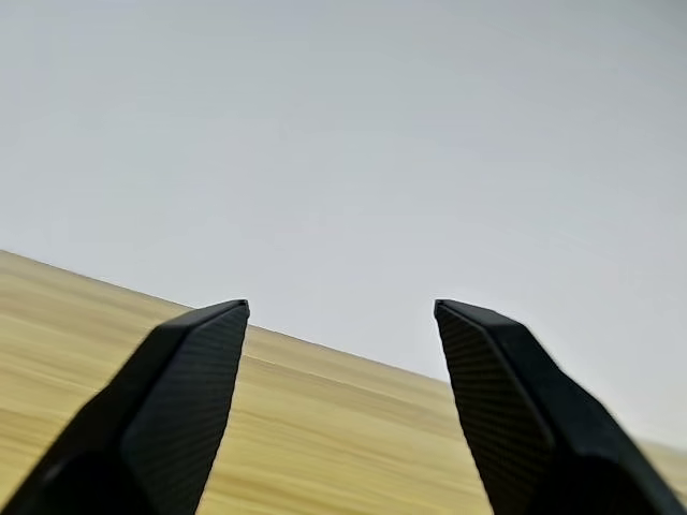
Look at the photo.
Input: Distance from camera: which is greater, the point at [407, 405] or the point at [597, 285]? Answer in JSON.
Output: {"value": "point at [597, 285]"}
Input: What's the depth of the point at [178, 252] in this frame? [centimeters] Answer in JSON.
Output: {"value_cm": 72.0}
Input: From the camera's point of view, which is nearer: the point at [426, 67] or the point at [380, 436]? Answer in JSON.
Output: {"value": "point at [380, 436]"}
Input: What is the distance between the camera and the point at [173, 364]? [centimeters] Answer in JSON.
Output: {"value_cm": 6.5}
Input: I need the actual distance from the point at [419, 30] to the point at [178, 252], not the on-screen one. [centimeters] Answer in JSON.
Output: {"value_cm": 68.7}
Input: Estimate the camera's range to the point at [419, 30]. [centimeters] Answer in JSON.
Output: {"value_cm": 66.3}
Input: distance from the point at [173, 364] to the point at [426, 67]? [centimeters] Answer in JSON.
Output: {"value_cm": 78.6}
